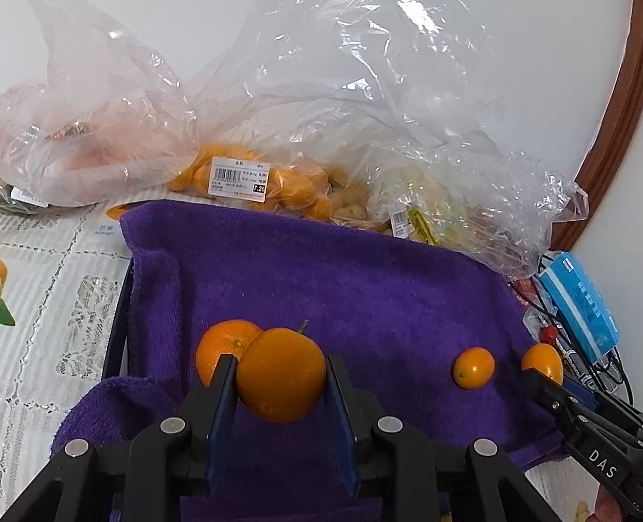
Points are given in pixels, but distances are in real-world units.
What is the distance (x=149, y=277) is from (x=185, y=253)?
0.167 feet

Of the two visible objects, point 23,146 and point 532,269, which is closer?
point 23,146

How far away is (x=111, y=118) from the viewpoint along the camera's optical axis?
160 millimetres

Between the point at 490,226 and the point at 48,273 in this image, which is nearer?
the point at 48,273

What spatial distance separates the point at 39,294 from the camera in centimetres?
15.1

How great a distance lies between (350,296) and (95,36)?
0.263m

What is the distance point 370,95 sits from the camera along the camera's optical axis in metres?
0.132

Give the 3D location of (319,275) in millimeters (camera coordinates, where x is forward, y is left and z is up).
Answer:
(257, 2, -12)

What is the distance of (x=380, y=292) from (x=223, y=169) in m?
0.178

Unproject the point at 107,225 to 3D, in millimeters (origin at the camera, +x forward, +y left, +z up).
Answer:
(217, 170, 32)

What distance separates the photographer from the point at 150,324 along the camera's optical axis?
0.506 feet

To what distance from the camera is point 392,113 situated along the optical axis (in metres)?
0.136

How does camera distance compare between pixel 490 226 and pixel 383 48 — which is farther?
pixel 490 226

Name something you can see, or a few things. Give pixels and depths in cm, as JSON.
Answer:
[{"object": "purple towel", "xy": [338, 274], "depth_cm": 26.7}, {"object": "orange mandarin", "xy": [281, 375], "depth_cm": 10.1}]

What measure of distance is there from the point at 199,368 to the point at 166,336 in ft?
0.094

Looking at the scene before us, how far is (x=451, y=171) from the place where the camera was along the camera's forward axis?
0.886 feet

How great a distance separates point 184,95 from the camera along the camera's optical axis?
16.2 cm

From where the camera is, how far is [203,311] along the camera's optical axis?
193 mm
